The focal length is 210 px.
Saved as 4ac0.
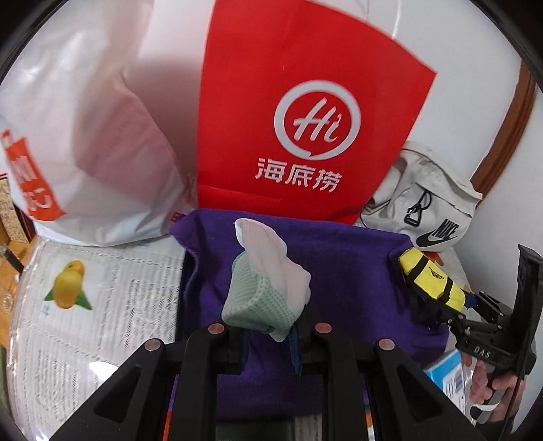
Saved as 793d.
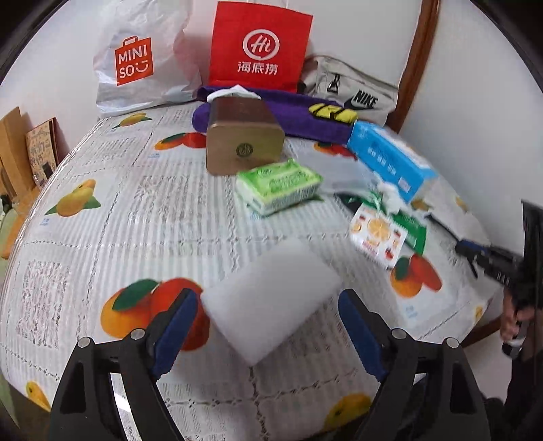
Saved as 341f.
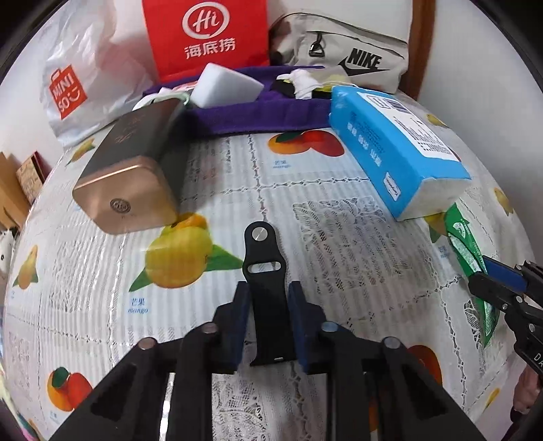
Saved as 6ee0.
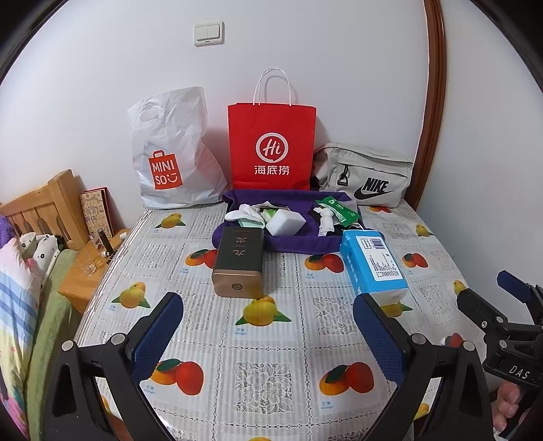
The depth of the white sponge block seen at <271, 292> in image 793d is 11.7 cm.
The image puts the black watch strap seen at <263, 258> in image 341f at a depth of 13.4 cm.
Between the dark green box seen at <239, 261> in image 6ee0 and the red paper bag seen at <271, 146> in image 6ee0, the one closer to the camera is the dark green box.
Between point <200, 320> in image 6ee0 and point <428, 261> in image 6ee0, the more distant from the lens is point <428, 261> in image 6ee0.
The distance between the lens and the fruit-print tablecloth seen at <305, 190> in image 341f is 17.0 cm.
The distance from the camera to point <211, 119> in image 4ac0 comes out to 16.6 cm.
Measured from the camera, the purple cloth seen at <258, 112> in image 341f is 19.5 cm away.
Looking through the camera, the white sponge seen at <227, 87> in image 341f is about 17.9 cm away.
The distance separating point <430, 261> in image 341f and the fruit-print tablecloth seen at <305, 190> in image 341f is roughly 12.2 cm.
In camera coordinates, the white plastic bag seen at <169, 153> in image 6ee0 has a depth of 42.2 cm.
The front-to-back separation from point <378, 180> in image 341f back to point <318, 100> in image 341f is 3.7 cm.
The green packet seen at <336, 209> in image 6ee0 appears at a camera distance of 47.8 cm.
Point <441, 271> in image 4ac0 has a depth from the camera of 19.0 cm.
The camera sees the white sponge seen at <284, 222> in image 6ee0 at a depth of 40.0 cm.
